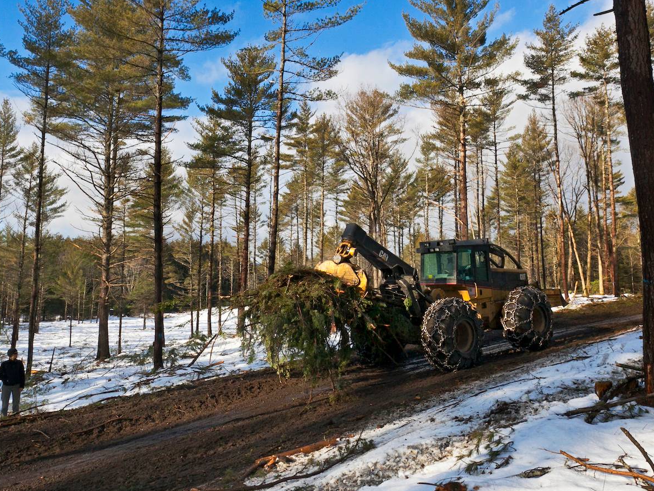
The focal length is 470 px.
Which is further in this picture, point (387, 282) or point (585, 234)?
point (585, 234)

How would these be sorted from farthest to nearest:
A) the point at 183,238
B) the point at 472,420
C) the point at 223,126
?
the point at 183,238 → the point at 223,126 → the point at 472,420

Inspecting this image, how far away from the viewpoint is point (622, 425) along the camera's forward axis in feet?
15.4

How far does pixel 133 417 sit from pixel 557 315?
1597 centimetres

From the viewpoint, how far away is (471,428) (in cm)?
549

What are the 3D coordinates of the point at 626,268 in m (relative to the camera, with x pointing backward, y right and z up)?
(-50.62, 31.67, -2.33)

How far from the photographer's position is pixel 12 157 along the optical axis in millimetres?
27372

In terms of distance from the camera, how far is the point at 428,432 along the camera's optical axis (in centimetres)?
564

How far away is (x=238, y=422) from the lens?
781 centimetres

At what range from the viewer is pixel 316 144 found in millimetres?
30779

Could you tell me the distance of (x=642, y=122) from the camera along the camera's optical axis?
5364 millimetres

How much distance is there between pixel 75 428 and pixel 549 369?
8126 mm

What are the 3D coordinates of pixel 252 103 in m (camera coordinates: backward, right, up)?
(-20.71, -3.38, 6.42)

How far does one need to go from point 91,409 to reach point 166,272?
150 feet

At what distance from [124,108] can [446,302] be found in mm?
14510

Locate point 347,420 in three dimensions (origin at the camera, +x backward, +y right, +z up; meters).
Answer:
(-7.12, 0.30, -2.53)

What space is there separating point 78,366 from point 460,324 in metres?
14.7

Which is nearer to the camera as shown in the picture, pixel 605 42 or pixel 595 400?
pixel 595 400

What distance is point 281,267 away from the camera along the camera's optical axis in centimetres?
844

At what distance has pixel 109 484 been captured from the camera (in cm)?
570

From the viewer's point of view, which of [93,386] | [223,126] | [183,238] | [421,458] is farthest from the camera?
[183,238]

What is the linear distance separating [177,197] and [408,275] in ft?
73.3
